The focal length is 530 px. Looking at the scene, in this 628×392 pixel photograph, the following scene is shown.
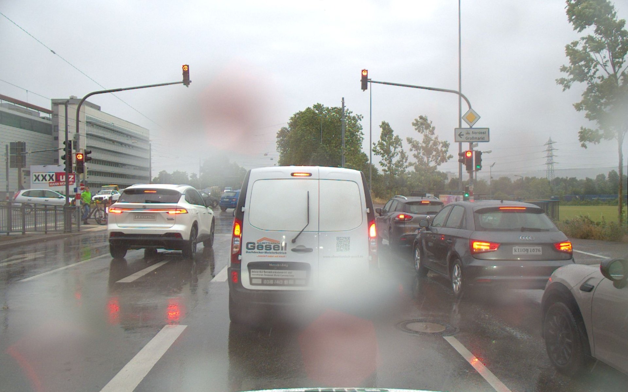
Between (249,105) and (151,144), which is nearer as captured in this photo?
(249,105)

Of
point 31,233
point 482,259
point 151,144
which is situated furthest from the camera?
point 31,233

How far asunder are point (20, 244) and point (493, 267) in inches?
505

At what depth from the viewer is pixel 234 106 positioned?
5.73 metres

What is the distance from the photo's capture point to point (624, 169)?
1668 centimetres

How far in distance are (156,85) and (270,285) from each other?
19.1 meters

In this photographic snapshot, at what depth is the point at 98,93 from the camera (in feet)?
74.8

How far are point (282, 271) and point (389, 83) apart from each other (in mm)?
18652

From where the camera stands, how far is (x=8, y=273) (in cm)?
1507

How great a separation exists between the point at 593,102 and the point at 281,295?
15.1 metres

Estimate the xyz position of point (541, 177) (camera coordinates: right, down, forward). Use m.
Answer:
(9.45, -0.61, 22.44)

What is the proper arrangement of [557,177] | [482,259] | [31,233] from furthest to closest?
[557,177]
[31,233]
[482,259]

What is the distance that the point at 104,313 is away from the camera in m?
10.8

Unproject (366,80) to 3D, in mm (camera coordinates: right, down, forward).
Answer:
(2047, -4650, 22876)

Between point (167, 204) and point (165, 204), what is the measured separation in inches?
2.9

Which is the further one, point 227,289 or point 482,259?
point 482,259

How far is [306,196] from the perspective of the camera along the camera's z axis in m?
5.77

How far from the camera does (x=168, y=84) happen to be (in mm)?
22758

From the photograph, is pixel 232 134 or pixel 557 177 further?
pixel 557 177

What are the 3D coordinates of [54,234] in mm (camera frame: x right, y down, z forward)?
(-8911, 1324, 17790)

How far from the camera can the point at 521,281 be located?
7.22 metres

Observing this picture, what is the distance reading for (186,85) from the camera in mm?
22600

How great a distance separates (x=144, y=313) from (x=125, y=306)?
433 mm
